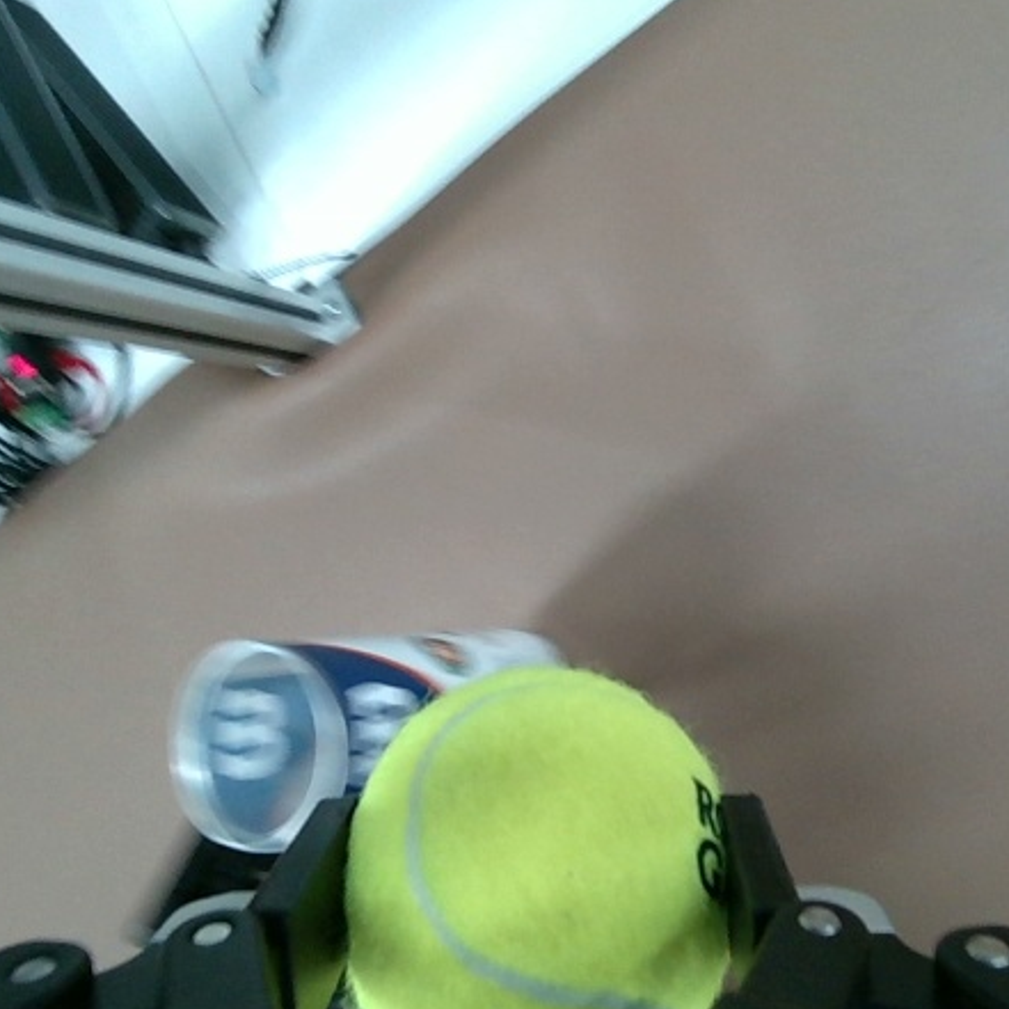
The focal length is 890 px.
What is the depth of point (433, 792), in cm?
13.5
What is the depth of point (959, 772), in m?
0.478
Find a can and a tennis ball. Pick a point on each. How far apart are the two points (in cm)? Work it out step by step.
Can: pixel (284, 728), depth ≈ 23.0 cm
Tennis ball: pixel (538, 838), depth ≈ 13.0 cm
Difference in the image plane ≈ 7.4 cm
Depth difference = 23.0 - 13.0 = 10.0 cm
Straight-line distance = √(difference in the image plane² + depth difference²) = √(7.4² + 10.0²) = 12.4 cm
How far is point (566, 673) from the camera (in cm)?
16.0
